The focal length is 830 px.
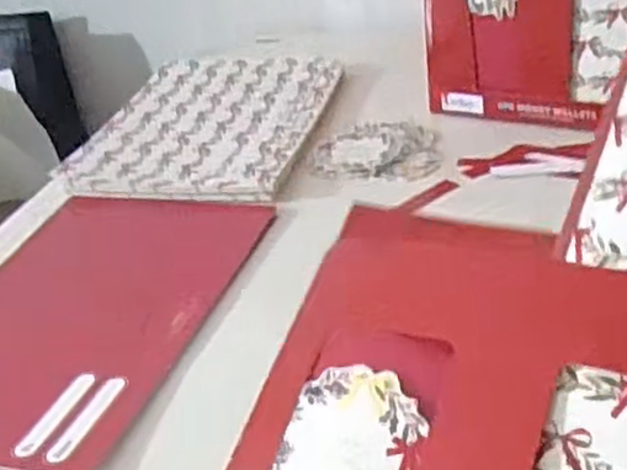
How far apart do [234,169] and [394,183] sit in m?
0.123

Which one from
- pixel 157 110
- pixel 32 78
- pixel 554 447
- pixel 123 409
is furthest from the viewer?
pixel 32 78

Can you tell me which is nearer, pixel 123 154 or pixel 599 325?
pixel 599 325

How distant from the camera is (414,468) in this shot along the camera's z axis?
30.8 cm

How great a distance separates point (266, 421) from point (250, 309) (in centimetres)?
15.9

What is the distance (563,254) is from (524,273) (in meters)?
0.017

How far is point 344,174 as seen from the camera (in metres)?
0.630

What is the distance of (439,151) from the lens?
651 millimetres

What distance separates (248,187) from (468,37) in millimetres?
220

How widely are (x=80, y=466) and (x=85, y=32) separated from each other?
0.752 meters

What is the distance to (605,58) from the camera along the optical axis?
2.031 ft

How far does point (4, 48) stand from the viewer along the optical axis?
0.994 metres

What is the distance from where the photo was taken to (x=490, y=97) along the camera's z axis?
0.681 meters

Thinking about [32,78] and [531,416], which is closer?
[531,416]

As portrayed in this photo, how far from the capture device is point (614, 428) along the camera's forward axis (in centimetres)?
29.2

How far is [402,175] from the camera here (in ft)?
2.060

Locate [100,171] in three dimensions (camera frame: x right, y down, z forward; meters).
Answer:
(-0.168, -0.050, 0.655)

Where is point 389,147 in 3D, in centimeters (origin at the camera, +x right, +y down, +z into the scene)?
(6.0, -6.9, 65.1)

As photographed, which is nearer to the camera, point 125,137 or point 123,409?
point 123,409

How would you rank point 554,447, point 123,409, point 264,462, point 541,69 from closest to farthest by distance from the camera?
point 554,447 < point 264,462 < point 123,409 < point 541,69

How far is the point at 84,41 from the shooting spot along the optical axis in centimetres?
104.1

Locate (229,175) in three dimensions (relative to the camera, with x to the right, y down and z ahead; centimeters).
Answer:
(-6.3, -4.5, 62.4)

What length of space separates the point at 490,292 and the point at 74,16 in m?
0.850
